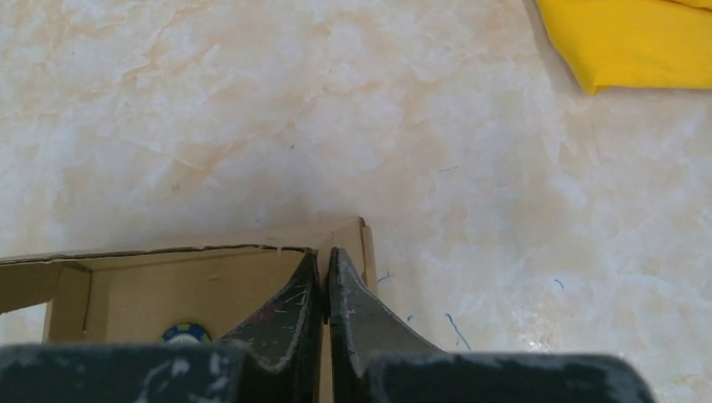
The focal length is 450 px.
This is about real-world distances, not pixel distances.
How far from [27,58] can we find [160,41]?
11.4cm

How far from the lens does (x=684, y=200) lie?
27.3cm

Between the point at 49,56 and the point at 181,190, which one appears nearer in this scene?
the point at 181,190

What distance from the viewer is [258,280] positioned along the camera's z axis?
28.8cm

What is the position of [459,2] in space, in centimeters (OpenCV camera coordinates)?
(7.2, -13.8, 31.3)

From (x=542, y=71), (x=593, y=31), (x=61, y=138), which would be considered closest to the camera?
(x=593, y=31)

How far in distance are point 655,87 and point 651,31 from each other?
3.2 centimetres

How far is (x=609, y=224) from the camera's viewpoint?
0.901 ft

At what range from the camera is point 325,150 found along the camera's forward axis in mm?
303

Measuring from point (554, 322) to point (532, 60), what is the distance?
0.167 meters

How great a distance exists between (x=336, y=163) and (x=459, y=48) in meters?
0.114

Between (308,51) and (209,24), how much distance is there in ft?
0.268

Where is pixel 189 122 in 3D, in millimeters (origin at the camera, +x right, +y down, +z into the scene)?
(-120, -57, 319)

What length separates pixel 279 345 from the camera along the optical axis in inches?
2.93

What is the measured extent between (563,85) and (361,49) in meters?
0.135

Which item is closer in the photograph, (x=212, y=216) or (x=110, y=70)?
(x=212, y=216)

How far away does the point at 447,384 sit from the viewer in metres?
0.032

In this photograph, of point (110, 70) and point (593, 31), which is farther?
point (110, 70)

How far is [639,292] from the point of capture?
0.266 m

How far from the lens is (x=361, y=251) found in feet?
0.937

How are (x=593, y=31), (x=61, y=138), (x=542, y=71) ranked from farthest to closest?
(x=61, y=138)
(x=542, y=71)
(x=593, y=31)

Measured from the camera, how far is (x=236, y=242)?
28.9cm

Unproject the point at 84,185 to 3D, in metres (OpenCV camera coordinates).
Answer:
(-0.198, -0.012, 0.318)
